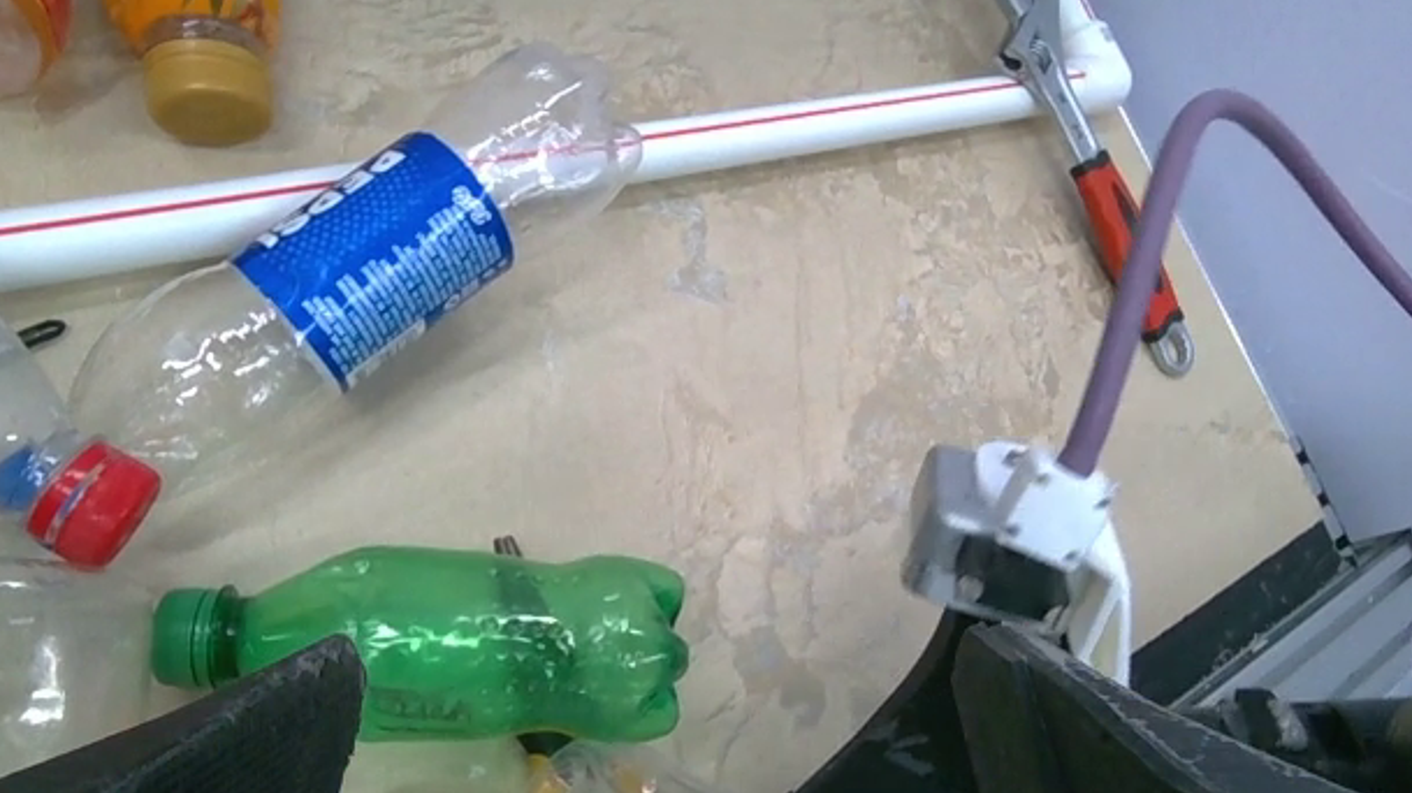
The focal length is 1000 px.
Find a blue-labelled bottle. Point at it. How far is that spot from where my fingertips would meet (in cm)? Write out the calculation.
Where the fingertips would meet: pixel (677, 643), depth ≈ 14.8 cm
Blue-labelled bottle: pixel (219, 369), depth ≈ 29.8 cm
Ahead = object depth − fingertip depth = 29.8 − 14.8 = 15.0 cm
Right of the fingertips ≈ -14.5 cm
Down from the fingertips ≈ -5.7 cm
Straight-line distance = √(ahead² + right² + down²) = √(15.0² + (-14.5)² + (-5.7)²) = 21.6 cm
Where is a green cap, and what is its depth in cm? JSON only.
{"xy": [191, 659], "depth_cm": 30.1}
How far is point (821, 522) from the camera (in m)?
0.443
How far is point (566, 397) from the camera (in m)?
0.404
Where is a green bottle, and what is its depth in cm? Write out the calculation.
Pixel: (513, 645)
Edges: (154, 641), (685, 646)
Apparent size = √((685 − 154)² + (646 − 641)²) = 531 px
Physical size ≈ 16.2 cm
Depth = focal length × physical size / apparent size = 1000 × 16.2 / 531 = 30.5 cm
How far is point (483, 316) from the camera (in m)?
0.397
